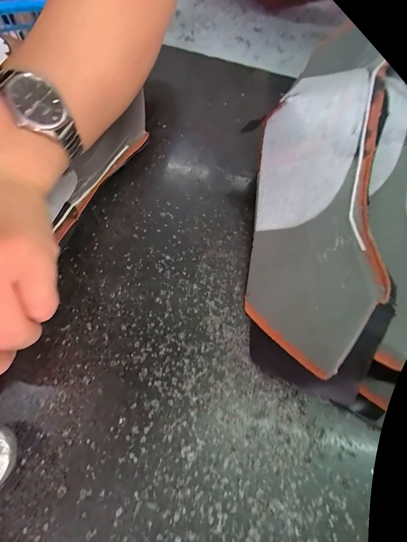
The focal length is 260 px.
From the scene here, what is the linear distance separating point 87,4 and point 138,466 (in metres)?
0.288

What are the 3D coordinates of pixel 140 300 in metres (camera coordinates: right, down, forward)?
(-0.042, 0.020, 0.176)

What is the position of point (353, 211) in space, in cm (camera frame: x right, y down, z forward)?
(9.3, -3.7, 16.4)

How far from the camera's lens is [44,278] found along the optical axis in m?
0.125

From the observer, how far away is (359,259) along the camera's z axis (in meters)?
0.156

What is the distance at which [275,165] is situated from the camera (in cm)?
18.4

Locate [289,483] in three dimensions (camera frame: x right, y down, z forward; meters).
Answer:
(0.046, 0.113, 0.141)

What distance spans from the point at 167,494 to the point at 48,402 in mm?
81

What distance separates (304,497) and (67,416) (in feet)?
0.441

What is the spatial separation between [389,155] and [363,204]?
34 millimetres

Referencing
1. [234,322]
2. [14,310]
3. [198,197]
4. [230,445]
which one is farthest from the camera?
[198,197]

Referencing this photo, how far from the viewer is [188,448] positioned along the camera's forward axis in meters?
0.144

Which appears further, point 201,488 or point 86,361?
point 86,361

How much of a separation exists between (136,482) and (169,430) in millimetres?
28

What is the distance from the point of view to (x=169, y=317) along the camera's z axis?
17.3 centimetres

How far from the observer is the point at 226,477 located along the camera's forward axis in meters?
0.140

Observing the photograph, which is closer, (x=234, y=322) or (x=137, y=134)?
(x=234, y=322)

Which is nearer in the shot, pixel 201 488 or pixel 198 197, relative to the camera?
pixel 201 488

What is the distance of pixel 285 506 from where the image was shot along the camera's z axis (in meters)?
0.136

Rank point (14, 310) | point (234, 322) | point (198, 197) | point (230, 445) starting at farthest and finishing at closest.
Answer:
point (198, 197) > point (234, 322) > point (230, 445) > point (14, 310)

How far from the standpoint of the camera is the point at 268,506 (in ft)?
0.447

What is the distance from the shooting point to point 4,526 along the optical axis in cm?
12.6

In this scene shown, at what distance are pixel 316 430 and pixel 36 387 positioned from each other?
162mm
